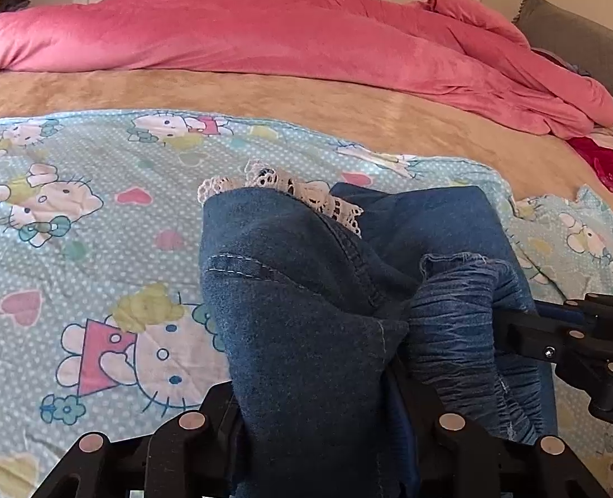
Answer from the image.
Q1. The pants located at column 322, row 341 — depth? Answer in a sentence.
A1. I'd say 9.4 centimetres.

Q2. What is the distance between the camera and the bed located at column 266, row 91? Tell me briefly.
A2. Looks like 47.8 centimetres.

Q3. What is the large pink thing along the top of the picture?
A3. It is a soft pink blanket or quilt.

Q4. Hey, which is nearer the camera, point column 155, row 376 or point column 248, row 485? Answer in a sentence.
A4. Point column 248, row 485 is the nearer one.

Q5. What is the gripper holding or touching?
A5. It is touching a blue denim garment.

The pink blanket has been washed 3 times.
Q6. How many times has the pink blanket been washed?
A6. 3 times

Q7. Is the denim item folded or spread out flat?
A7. Folded

